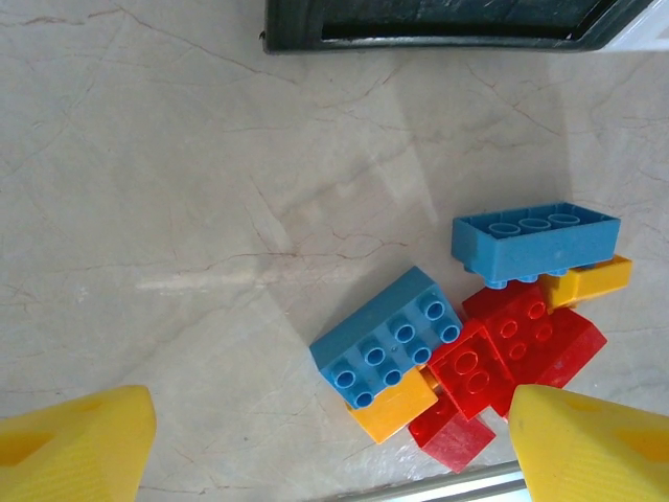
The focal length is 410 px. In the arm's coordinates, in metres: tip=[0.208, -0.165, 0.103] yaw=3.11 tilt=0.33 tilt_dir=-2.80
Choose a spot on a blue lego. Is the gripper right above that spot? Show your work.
Blue lego: at (391, 337)
Spot straight below the gripper: (265, 271)
Gap right in the picture ≈ 0.049 m
Gap up in the picture ≈ -0.030 m
Picture right, in the arm's axes = (cos(yaw), sin(yaw)) = (cos(3.11), sin(3.11)) = (-1.000, 0.032)
Picture up, in the arm's axes = (-sin(yaw), cos(yaw)) = (-0.032, -1.000)
Move = gap right × picture right + gap up × picture up = 0.049 × (-1.000, 0.032) + (-0.030) × (-0.032, -1.000) = (-0.048, 0.032) m
Target = tip + move = (0.208, -0.165) + (-0.048, 0.032) = (0.160, -0.133) m
Distance to move = √((-0.048)² + 0.032²) = 0.058 m
Lined up (within 0.02 m)? 0.058 ≥ 0.02, so no
